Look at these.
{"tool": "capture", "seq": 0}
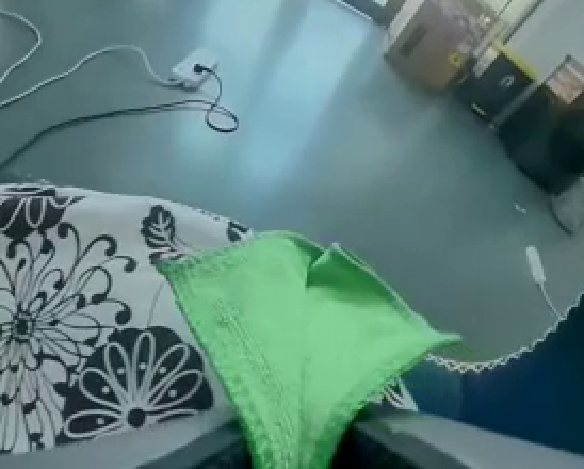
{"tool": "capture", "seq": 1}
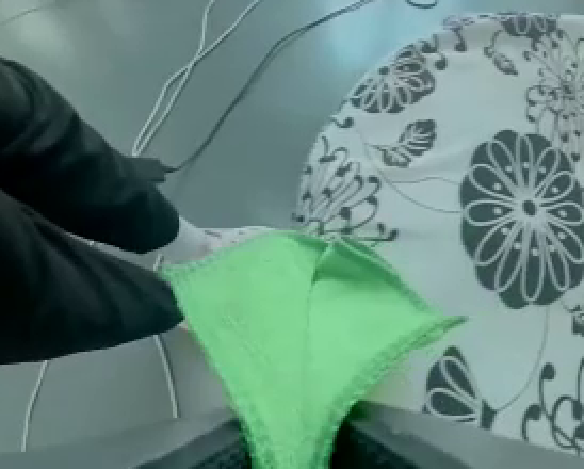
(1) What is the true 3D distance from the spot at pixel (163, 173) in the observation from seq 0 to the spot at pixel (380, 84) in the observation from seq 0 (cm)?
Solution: 138.1cm
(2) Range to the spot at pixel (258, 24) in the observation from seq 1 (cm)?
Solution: 81.2cm
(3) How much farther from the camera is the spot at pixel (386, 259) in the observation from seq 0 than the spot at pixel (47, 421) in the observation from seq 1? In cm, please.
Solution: 33.4cm
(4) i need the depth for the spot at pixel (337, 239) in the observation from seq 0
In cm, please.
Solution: 84.2cm
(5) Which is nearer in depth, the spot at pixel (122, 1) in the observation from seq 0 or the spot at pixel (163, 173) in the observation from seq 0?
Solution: the spot at pixel (163, 173) in the observation from seq 0
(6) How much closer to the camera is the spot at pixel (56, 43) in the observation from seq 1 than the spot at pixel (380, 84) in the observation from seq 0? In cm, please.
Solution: 69.4cm
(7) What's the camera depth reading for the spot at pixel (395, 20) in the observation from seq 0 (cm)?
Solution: 218.3cm
